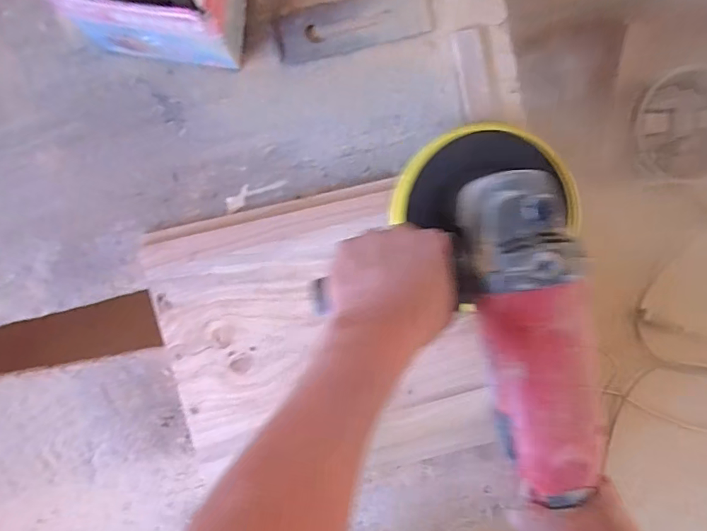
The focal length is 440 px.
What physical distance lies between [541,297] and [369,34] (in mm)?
300

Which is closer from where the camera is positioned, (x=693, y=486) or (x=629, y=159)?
(x=629, y=159)

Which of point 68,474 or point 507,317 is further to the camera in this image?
point 68,474

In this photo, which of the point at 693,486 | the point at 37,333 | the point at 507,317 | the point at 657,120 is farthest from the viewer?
the point at 693,486

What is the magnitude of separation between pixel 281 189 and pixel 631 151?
1042 mm

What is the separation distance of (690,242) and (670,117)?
1.096ft

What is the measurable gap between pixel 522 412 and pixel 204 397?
0.302 m

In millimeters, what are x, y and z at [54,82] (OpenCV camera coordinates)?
(-287, -174, 439)

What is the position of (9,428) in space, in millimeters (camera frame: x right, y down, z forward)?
(-360, 172, 450)

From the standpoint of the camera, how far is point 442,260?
32.4 centimetres

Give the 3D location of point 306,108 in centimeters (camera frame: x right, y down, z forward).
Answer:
(-4.6, -15.2, 44.7)

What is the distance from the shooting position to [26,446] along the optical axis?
450 millimetres

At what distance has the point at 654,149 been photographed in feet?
3.724

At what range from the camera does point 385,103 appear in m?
0.453

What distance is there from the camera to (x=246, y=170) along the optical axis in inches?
17.71

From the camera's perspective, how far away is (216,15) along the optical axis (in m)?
0.355

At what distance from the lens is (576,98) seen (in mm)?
1127

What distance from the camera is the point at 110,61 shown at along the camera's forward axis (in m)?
0.438

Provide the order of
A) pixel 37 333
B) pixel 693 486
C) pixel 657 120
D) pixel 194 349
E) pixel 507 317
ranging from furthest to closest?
pixel 693 486
pixel 657 120
pixel 37 333
pixel 194 349
pixel 507 317

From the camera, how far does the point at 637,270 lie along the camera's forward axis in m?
1.197

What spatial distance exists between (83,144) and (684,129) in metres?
1.291

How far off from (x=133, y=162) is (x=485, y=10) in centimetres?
37.6
